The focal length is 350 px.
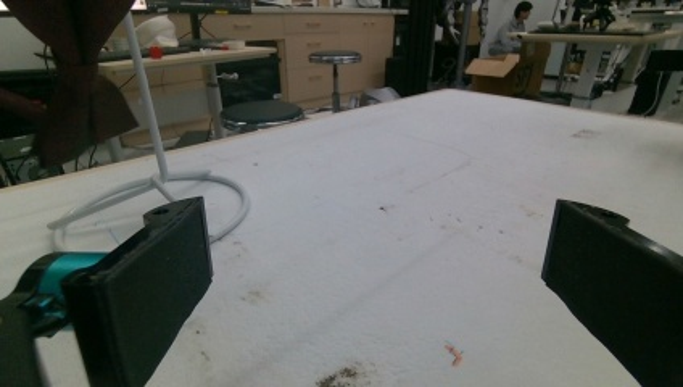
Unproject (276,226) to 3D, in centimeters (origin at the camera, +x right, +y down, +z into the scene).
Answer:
(-4.8, 2.4, 25.9)

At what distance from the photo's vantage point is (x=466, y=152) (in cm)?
39.7

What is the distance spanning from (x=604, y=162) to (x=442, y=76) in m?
3.677

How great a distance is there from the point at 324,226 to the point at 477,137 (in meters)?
0.280

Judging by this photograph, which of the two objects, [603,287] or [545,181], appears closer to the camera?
[603,287]

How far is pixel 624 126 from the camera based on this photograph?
0.496m

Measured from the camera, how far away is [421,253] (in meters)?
0.228

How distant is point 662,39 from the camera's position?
1.581 metres

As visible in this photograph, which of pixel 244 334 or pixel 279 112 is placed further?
pixel 279 112

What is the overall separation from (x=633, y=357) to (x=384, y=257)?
16.4 cm

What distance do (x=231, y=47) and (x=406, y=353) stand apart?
1.743 m

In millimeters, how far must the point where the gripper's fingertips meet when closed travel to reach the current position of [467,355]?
95

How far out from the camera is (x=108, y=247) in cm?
23.4

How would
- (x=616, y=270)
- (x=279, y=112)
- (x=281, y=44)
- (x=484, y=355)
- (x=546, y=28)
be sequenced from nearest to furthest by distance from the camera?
(x=616, y=270), (x=484, y=355), (x=279, y=112), (x=546, y=28), (x=281, y=44)

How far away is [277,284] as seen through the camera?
0.202 meters

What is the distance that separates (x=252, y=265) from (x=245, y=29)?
8.798ft

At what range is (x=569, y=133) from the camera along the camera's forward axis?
0.464 meters

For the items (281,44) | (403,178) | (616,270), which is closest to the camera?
(616,270)

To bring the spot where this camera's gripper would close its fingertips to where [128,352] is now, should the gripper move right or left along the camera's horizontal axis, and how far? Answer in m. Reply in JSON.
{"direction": "left", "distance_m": 0.045}

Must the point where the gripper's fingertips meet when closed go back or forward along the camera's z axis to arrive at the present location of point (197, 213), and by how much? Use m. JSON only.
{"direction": "back", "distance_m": 0.029}

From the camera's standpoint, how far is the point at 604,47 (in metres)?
1.699

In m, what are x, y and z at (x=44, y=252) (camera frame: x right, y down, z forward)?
(-0.196, 0.039, 0.229)

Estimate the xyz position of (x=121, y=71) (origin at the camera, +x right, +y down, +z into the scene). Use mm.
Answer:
(-743, -411, 1172)

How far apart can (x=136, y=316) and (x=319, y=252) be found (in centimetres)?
17.3

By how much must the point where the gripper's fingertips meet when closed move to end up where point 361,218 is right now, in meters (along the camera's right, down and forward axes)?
(0.006, 0.012, 0.155)

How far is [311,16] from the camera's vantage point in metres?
2.814

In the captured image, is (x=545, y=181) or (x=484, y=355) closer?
(x=484, y=355)
